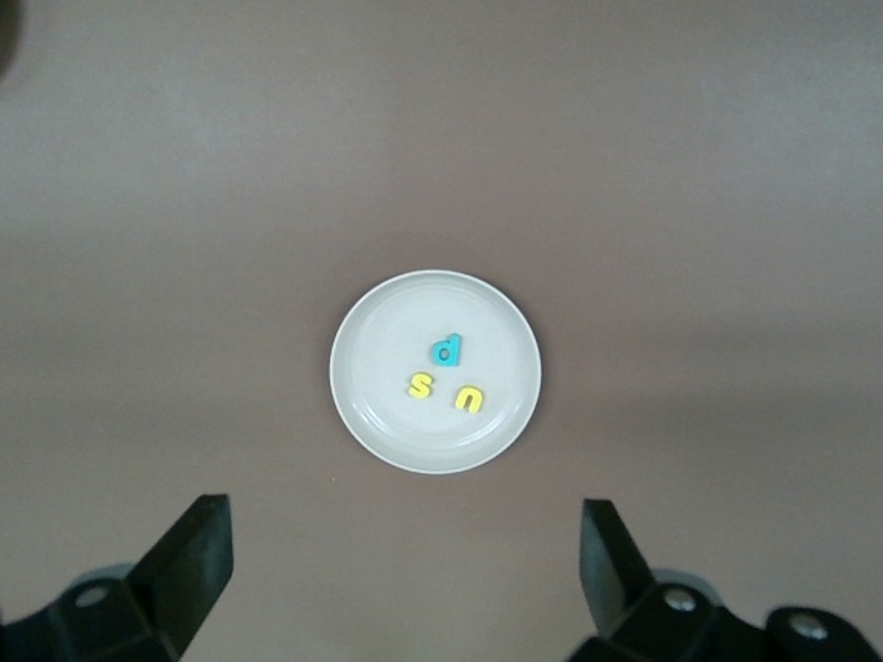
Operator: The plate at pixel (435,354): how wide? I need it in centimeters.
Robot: 19.7 centimeters
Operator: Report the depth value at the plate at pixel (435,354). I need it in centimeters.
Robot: 57.1 centimeters
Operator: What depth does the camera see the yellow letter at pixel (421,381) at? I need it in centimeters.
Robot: 57.3 centimeters
